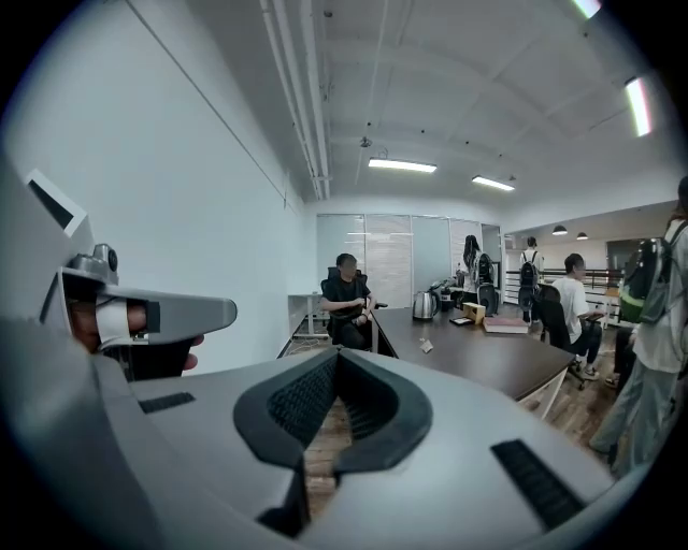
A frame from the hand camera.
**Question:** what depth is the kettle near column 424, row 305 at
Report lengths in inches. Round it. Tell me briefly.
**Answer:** The camera sees the kettle near column 424, row 305 at a depth of 43 inches.

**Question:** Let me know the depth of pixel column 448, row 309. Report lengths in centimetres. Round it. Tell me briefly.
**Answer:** Relative to the camera, pixel column 448, row 309 sits at a depth of 128 centimetres.

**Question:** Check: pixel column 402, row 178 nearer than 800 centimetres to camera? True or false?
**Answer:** True

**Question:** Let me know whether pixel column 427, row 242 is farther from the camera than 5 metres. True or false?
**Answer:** False

